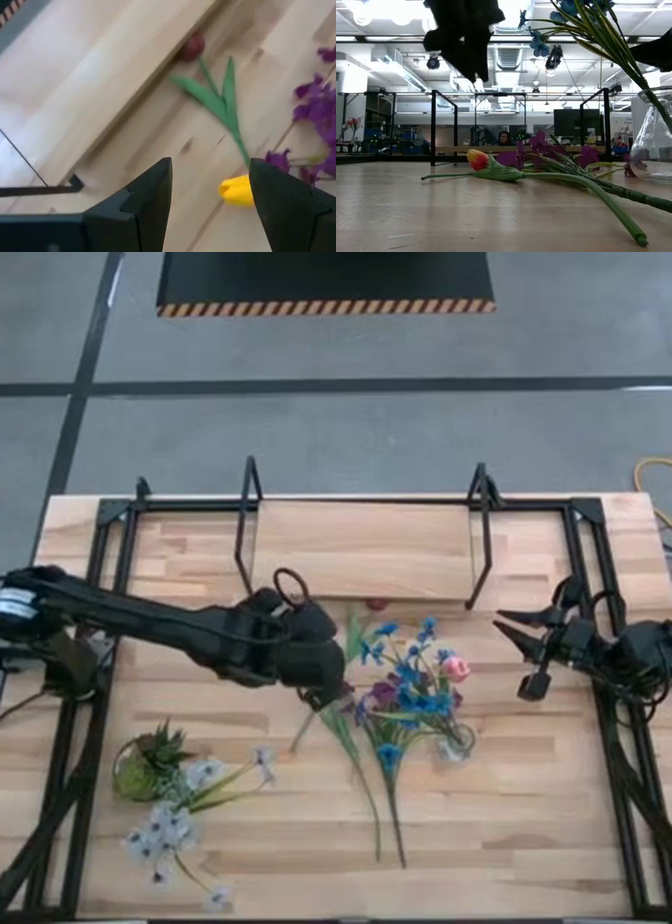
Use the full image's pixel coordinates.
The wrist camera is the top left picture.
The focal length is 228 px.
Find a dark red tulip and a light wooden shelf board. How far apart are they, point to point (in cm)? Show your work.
Dark red tulip: at (192, 48), depth ~ 28.5 cm
Light wooden shelf board: at (85, 91), depth ~ 26.9 cm
Difference in the image plane ~ 14.0 cm
Depth difference = 28.5 - 26.9 = 1.6 cm
Distance = sqrt(difference in the image plane**2 + depth difference**2) = sqrt(14.0**2 + 1.6**2) = 14.1 cm
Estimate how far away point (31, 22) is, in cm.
31.5
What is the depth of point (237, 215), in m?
0.247
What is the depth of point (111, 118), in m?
0.255
